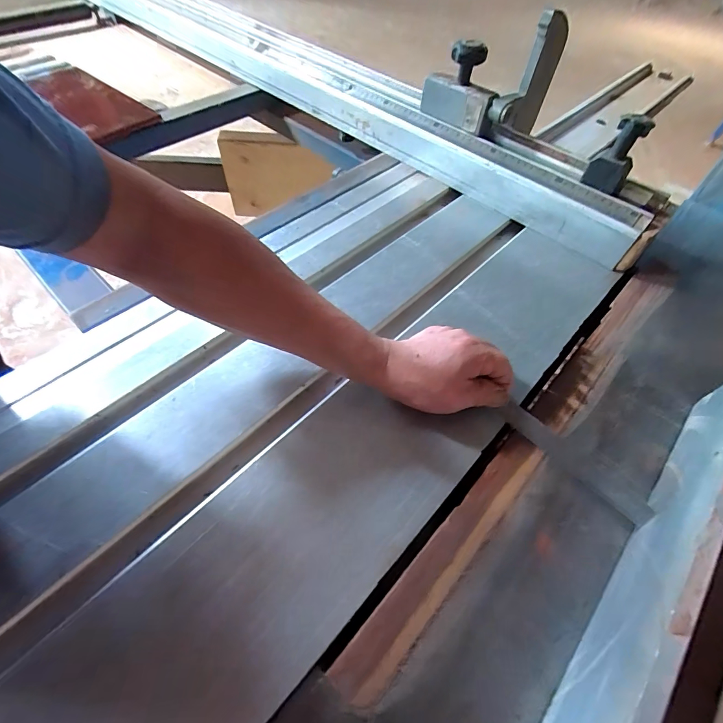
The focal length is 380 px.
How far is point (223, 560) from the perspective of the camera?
0.282m

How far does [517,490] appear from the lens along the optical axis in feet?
1.062

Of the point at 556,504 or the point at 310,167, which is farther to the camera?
the point at 310,167

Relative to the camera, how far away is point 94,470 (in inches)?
12.47

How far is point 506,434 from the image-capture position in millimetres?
348

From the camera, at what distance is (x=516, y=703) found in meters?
0.244

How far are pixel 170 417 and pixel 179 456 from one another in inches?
1.61

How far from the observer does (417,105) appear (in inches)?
23.10

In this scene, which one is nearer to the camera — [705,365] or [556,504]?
[556,504]

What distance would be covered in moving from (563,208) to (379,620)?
20.11 inches

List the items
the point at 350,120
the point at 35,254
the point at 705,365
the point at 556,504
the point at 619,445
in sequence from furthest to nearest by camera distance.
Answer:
the point at 350,120 → the point at 35,254 → the point at 705,365 → the point at 619,445 → the point at 556,504

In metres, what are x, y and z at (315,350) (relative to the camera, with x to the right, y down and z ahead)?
(-0.039, -0.010, 0.325)

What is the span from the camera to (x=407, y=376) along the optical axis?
0.322 meters

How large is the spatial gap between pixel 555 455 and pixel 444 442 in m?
0.101

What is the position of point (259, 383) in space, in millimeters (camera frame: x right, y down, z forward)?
(-100, 21, 371)

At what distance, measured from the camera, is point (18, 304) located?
145.3cm

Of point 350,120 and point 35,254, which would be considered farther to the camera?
point 350,120

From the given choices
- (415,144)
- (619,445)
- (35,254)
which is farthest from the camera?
(415,144)

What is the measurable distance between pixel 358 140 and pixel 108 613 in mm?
735

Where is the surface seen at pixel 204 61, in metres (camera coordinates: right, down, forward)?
(-0.340, -0.649, 0.814)

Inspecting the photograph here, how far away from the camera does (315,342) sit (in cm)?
31.7

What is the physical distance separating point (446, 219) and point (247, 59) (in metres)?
0.530

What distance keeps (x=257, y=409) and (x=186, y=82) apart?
0.887 meters
